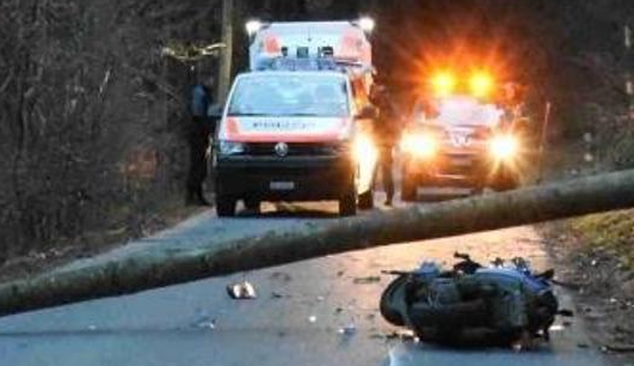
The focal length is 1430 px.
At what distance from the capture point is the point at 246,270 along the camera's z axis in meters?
11.5

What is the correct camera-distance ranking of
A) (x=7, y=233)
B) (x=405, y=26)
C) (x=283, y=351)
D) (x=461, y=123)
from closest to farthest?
(x=283, y=351), (x=7, y=233), (x=461, y=123), (x=405, y=26)

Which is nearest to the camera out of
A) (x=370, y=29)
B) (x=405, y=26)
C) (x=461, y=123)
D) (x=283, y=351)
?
(x=283, y=351)

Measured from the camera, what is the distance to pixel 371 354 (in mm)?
10312

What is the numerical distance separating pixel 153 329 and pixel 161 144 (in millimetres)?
14709

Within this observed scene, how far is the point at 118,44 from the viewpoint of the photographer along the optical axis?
870 inches

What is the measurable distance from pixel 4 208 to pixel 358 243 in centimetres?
906

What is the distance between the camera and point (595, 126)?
114 feet

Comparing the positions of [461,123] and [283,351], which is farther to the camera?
[461,123]

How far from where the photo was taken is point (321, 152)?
70.1 ft

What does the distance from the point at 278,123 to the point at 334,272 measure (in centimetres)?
667

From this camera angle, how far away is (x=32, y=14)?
1952cm

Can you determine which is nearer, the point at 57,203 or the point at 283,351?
the point at 283,351

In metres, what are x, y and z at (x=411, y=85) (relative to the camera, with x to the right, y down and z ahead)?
(3.28, -3.39, 49.53)

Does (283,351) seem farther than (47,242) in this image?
No

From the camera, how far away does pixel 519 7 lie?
4877 centimetres

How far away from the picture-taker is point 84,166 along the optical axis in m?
20.9

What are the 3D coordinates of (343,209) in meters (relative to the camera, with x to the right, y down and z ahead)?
(0.40, 0.41, 21.68)

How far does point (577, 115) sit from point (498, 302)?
3514cm

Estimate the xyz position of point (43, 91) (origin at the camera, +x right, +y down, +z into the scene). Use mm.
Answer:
(-3795, -1273, 20051)

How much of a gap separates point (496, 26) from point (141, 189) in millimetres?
25424

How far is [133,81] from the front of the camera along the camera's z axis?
76.8 feet

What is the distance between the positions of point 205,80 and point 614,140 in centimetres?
1178
